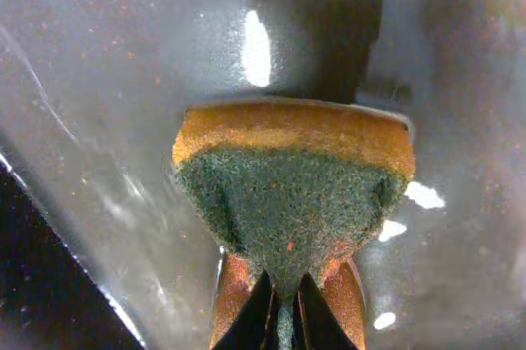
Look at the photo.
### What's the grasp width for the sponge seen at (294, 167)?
Roughly 6.1 cm.

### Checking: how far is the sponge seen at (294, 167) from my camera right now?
Roughly 8.7 cm.

